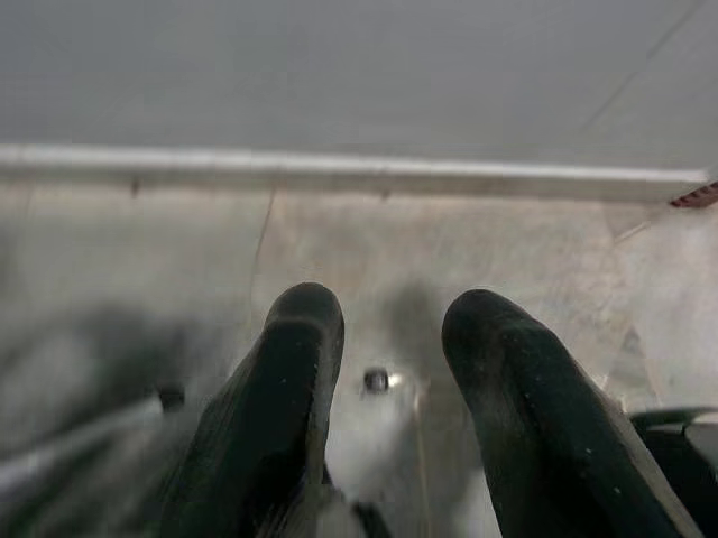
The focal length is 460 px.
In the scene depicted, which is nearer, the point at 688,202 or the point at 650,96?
the point at 650,96

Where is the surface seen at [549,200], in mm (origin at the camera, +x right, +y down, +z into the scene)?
(301, -110, 749)

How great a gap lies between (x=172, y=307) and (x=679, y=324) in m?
0.78

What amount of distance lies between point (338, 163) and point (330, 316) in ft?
1.85

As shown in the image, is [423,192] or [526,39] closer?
[526,39]

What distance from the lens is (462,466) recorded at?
64.1 cm

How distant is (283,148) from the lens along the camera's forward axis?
0.60 m

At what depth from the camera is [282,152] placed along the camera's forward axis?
24.01 inches

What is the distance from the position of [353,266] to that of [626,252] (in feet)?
1.47

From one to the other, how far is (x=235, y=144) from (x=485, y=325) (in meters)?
0.56

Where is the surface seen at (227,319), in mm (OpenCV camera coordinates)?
(-196, 75, 652)

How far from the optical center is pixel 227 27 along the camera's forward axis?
0.39 m

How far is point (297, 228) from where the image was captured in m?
0.69

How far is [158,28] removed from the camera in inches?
15.17

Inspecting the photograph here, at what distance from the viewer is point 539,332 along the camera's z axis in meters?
0.08

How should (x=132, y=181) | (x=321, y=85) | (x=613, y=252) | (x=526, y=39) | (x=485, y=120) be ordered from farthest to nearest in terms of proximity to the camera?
(x=613, y=252) → (x=132, y=181) → (x=485, y=120) → (x=321, y=85) → (x=526, y=39)

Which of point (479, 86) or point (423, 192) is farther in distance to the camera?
point (423, 192)

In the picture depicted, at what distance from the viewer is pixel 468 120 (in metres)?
0.54

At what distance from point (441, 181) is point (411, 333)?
229mm

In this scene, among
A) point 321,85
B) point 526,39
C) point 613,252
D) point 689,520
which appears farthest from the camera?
point 613,252

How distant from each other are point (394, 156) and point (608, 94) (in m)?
0.26

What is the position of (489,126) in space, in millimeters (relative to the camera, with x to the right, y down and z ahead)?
(151, -171, 553)

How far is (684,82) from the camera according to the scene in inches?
19.04
